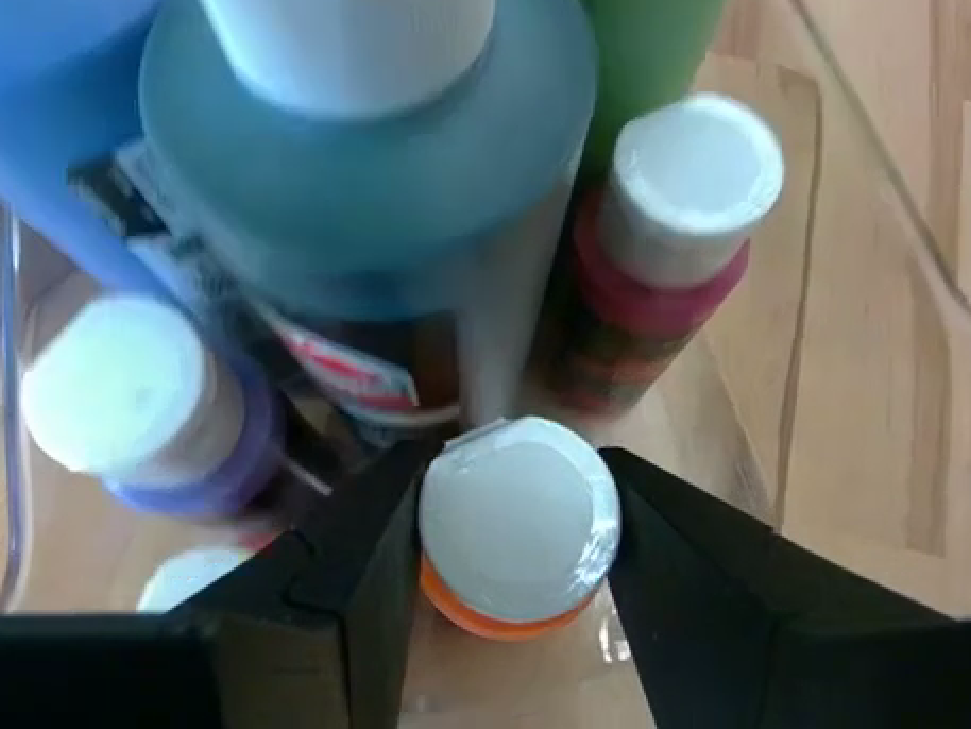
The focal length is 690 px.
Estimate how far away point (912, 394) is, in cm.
20.1
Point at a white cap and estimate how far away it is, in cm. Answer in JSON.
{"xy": [349, 37], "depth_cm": 5.4}
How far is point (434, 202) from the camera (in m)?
0.067
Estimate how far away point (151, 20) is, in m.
0.077
